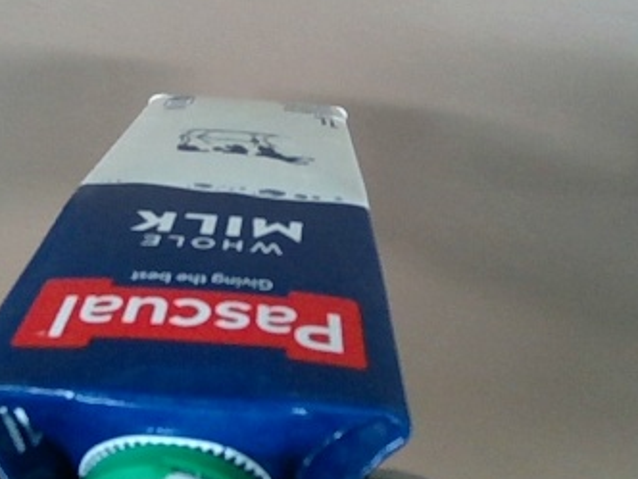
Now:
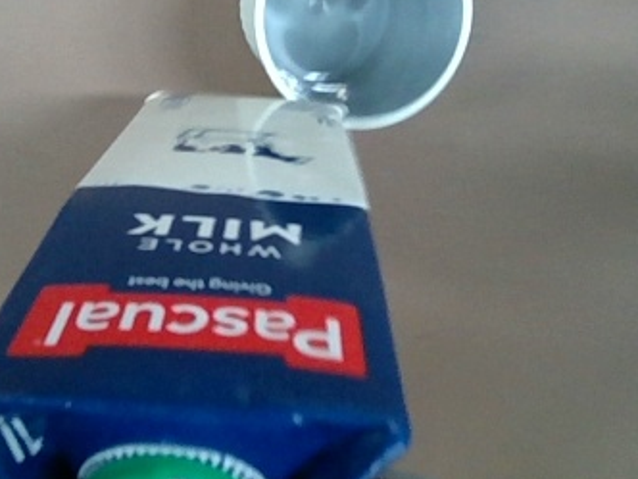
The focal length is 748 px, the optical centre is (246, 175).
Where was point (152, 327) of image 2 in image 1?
moved
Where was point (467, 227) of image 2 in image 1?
out of view
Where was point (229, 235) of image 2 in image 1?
moved
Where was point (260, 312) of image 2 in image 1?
moved
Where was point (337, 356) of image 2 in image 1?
moved
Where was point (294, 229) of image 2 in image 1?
moved
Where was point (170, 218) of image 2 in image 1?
moved
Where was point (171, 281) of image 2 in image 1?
moved
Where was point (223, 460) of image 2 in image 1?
moved
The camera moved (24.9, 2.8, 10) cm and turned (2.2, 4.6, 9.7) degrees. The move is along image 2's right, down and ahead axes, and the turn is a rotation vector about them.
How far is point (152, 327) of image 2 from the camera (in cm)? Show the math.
Match in image 1: it moved, so can't triangulate
Depth by eye ≈ 12.3 cm
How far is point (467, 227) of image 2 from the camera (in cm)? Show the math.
Match in image 1: out of view, so can't triangulate
Depth by eye ≈ 40.3 cm
